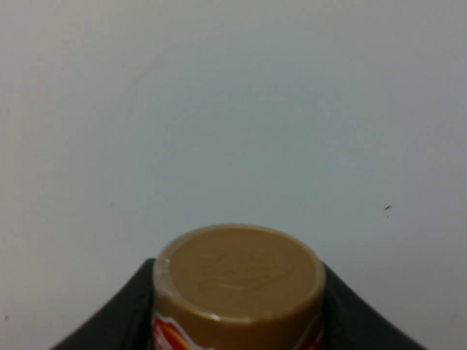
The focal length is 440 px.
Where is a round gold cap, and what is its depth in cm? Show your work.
Position in the image: (238, 273)
Endpoints: (154, 287), (323, 287)
Apparent size = 323 - 154 = 169 px
True size ≈ 3.7 cm
Depth = focal length · true size / apparent size = 440 · 3.7 / 169 = 9.6 cm
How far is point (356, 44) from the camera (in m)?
0.229
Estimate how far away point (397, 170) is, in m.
0.259
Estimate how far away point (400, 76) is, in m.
0.238
